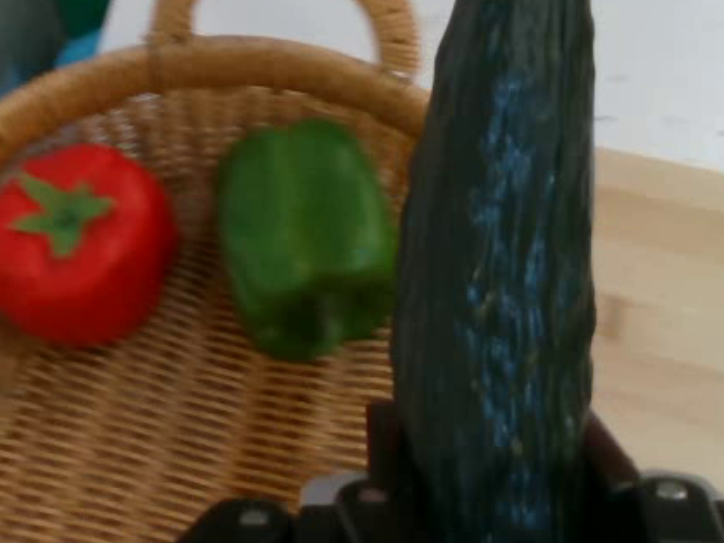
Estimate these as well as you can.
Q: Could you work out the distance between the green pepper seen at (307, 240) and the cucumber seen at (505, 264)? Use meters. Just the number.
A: 0.222
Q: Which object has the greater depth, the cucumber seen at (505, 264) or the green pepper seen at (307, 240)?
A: green pepper
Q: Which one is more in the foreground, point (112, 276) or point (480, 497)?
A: point (480, 497)
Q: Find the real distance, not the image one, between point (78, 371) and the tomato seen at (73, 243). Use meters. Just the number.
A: 0.071
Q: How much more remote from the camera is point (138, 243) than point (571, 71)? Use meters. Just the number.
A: 0.228
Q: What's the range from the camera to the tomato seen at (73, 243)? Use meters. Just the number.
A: 0.371
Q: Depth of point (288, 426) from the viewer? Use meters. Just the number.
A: 0.408
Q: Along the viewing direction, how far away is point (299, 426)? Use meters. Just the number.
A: 0.409
